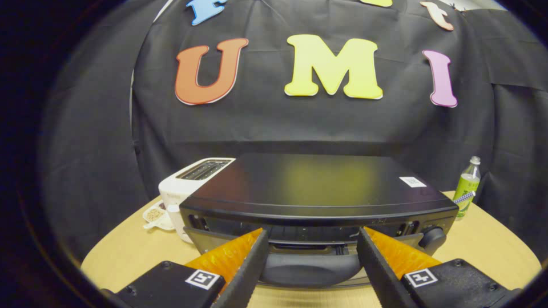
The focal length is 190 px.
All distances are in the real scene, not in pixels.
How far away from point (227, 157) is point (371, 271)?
61.0 cm

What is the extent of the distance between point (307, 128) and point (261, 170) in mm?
371

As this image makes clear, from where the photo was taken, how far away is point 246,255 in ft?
0.340

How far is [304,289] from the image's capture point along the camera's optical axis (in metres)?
0.206

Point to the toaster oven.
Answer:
(317, 187)

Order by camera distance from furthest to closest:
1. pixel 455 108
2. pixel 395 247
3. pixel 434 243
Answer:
1. pixel 455 108
2. pixel 434 243
3. pixel 395 247

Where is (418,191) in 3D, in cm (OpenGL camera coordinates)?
(16.4, -4.9, -16.5)

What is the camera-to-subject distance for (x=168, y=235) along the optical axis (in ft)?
1.124

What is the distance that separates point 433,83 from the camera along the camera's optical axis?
0.494 meters

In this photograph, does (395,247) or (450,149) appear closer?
(395,247)

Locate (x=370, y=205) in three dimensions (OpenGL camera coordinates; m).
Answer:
(0.089, -0.056, -0.153)

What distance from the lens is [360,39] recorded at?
55.3cm

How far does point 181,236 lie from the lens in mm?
305

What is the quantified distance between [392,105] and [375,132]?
13.4 centimetres

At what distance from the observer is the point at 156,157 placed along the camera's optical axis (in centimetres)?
72.0

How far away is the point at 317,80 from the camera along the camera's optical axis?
0.583 m

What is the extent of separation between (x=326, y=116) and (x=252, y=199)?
1.592 ft

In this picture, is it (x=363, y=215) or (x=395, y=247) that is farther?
(x=363, y=215)
